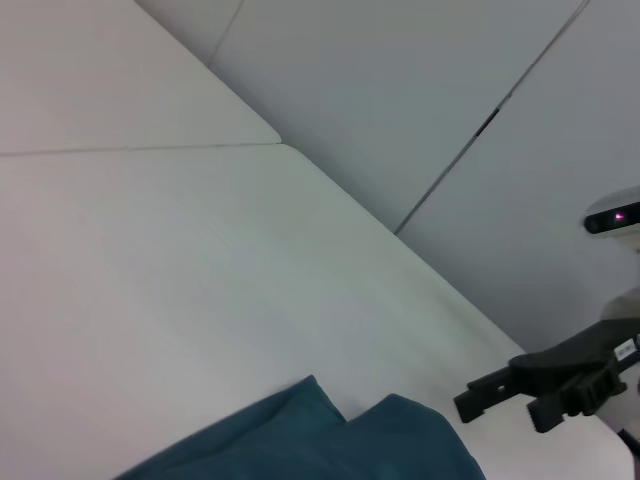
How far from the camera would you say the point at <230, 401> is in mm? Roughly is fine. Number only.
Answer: 396
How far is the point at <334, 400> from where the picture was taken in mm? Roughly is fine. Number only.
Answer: 461
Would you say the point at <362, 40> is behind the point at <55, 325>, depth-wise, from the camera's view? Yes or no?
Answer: Yes
